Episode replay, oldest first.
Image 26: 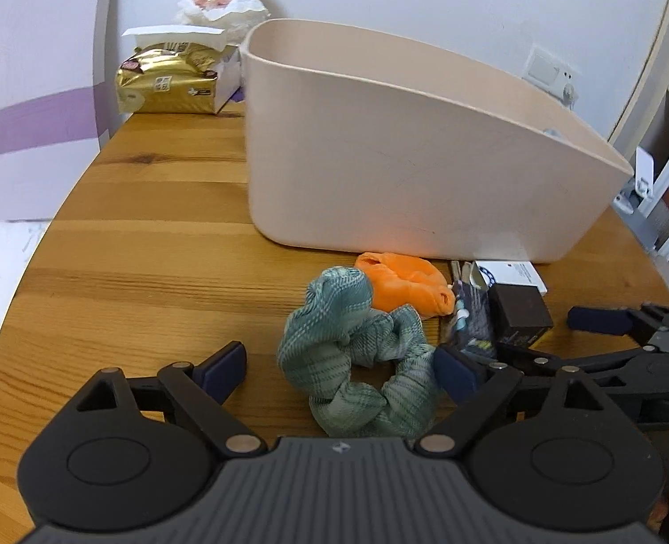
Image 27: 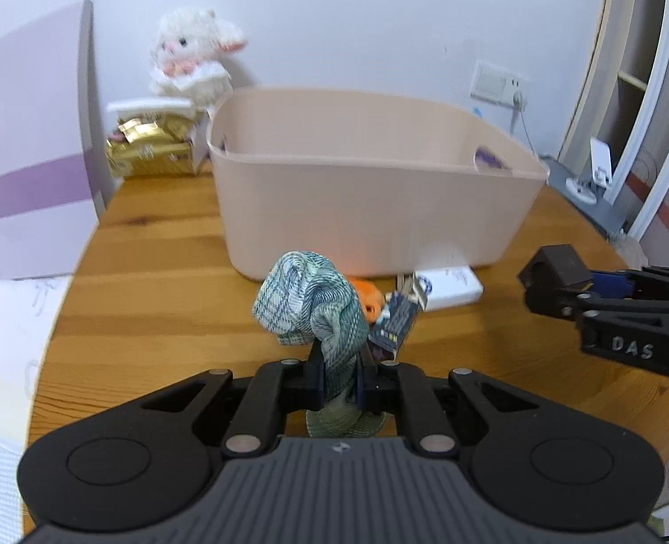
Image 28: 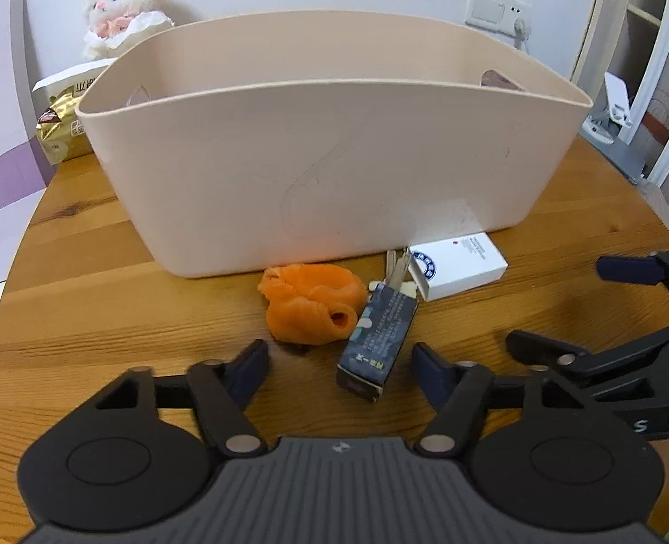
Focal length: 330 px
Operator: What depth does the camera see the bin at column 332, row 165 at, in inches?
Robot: 5.2
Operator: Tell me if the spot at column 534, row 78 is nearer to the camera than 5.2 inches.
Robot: No.
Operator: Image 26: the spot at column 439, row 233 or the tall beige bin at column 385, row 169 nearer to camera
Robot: tall beige bin at column 385, row 169
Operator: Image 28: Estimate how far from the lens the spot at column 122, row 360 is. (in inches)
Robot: 6.1
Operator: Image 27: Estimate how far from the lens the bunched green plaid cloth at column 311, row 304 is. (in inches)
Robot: 5.1
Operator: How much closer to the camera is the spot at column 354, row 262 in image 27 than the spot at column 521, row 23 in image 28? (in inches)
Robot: 7.9
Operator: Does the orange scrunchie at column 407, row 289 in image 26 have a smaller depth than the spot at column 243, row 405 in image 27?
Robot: No.
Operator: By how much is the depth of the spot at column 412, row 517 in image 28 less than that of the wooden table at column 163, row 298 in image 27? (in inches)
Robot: 8.3
